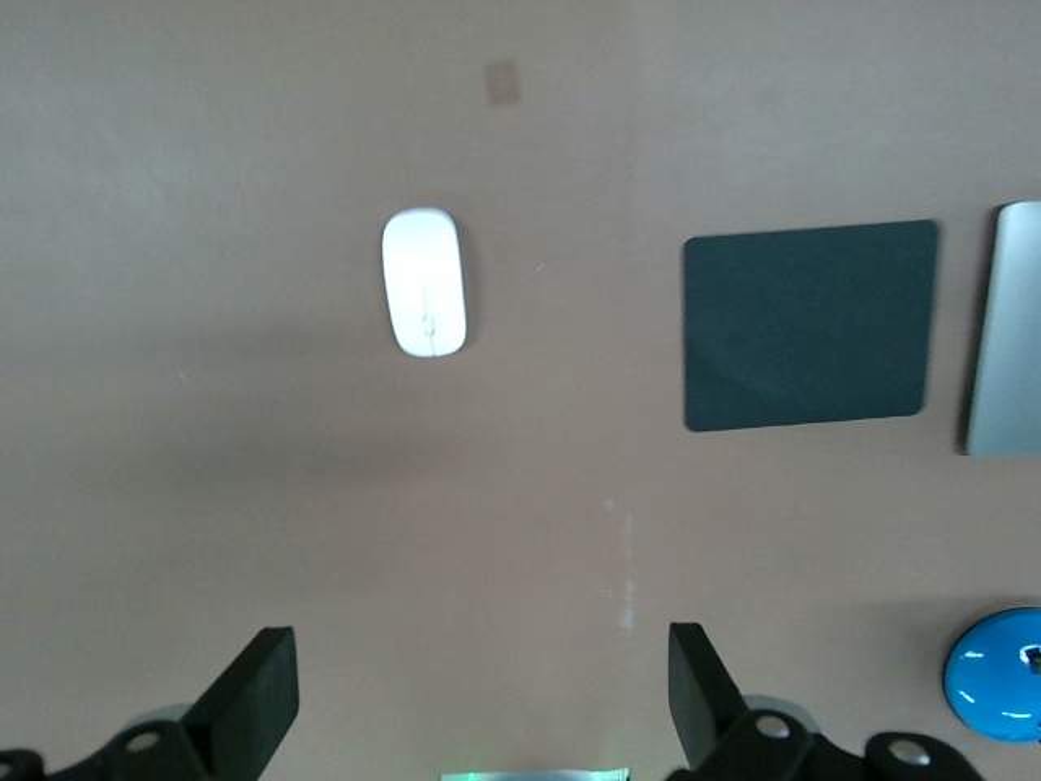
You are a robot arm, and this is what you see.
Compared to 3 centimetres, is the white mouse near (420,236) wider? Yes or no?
Yes.

